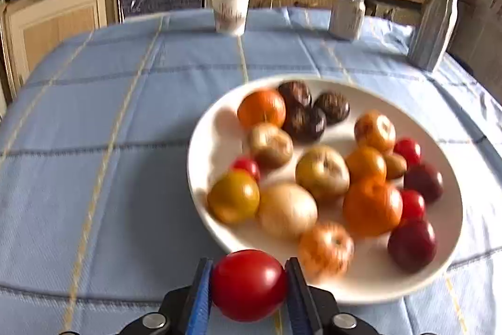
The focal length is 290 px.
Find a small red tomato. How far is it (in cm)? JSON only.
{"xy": [248, 164], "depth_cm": 23.3}
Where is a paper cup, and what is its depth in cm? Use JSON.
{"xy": [229, 2], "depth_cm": 42.3}
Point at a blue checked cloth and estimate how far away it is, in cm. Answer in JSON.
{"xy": [78, 223], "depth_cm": 22.9}
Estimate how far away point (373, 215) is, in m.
0.197
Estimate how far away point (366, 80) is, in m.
0.400
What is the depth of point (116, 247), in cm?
21.9
